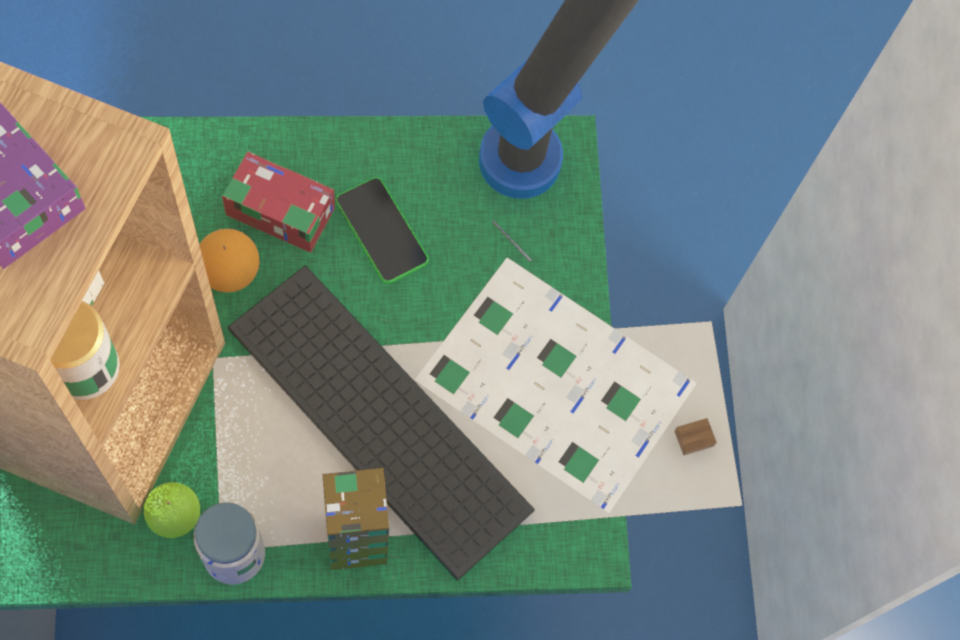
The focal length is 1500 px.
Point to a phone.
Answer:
(382, 230)

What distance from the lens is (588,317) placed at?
1960 millimetres

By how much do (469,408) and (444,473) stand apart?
9.7 centimetres

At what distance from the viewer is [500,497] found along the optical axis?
184.9cm

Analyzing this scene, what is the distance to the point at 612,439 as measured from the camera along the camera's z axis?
1.90m

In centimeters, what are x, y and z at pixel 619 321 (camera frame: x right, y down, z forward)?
(26.0, 0.3, 280.6)

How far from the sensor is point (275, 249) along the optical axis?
77.31 inches

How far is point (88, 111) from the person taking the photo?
4.505ft

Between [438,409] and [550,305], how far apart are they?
0.686 ft

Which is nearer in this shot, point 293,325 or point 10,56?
point 293,325

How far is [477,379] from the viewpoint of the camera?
1.92m

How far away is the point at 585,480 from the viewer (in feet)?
6.17

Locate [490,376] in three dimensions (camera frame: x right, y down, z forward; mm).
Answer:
(13, 72, 1922)

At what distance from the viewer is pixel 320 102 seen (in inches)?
115.15

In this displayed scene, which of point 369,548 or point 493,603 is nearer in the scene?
point 369,548

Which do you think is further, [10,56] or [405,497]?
[10,56]

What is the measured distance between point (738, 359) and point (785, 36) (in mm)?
742

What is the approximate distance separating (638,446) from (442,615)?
2.675ft

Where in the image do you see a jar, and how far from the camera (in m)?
[229, 543], 1.697 m
